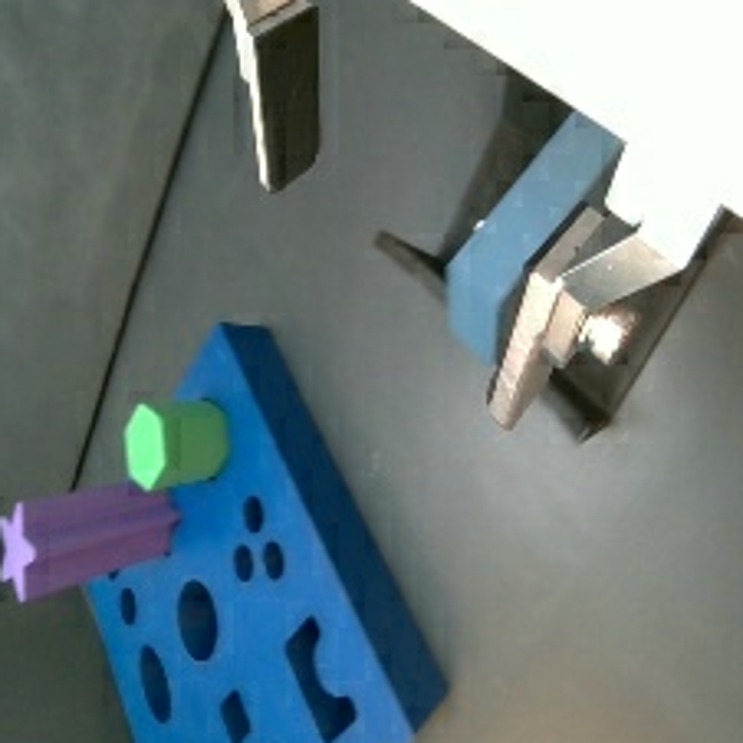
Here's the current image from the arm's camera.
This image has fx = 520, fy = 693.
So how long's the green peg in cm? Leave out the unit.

6.3

